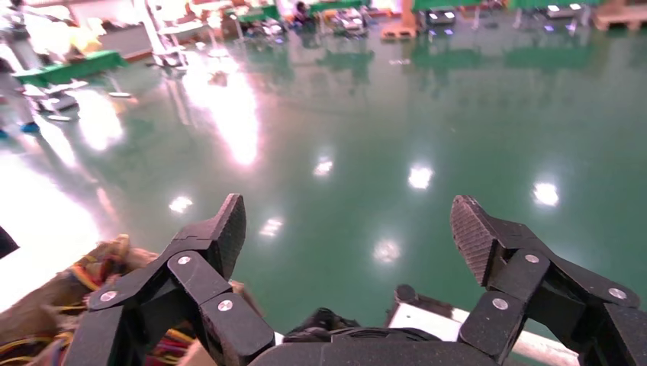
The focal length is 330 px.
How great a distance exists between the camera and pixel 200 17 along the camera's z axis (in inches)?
196.98

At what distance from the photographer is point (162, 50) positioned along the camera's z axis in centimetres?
470.4

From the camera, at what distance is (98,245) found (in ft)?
1.499

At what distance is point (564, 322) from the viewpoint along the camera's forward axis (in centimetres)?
9.5

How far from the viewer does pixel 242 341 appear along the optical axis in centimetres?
7.3

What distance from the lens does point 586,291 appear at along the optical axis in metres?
0.089

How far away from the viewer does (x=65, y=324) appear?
389 mm

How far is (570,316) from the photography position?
9.3 centimetres
